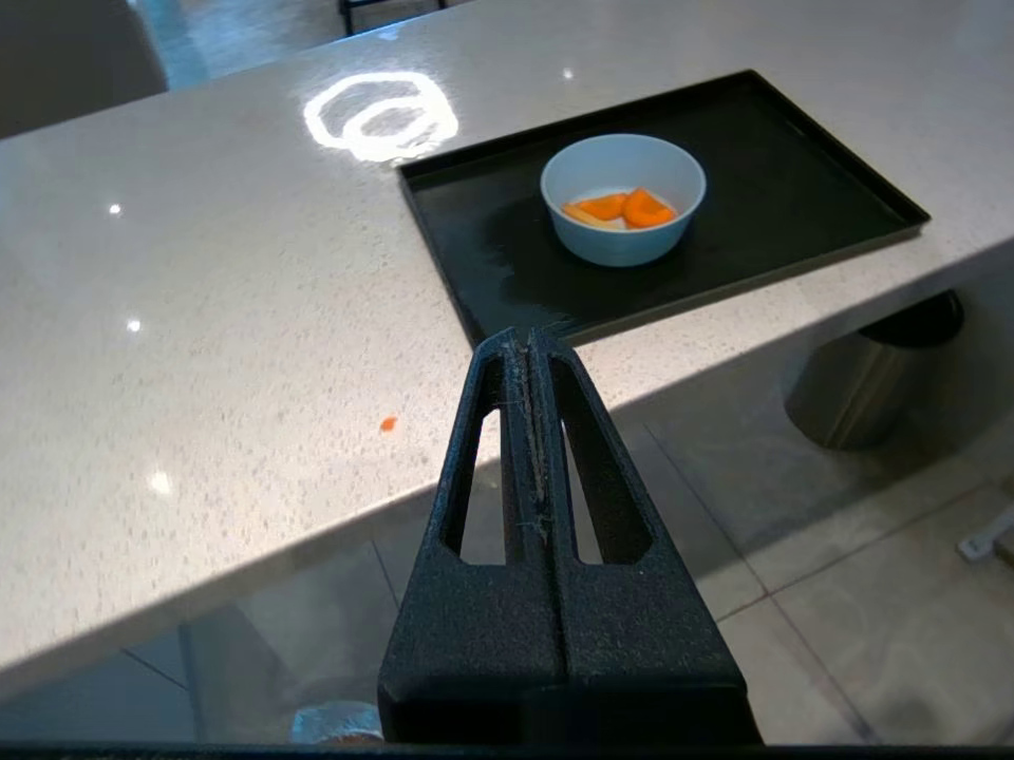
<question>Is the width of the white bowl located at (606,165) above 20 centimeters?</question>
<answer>no</answer>
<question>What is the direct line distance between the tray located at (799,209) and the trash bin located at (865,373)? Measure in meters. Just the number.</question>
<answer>0.756</answer>
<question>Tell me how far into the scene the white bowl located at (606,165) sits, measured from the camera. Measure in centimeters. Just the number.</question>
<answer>56.8</answer>
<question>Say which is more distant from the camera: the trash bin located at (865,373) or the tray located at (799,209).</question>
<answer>trash bin</answer>
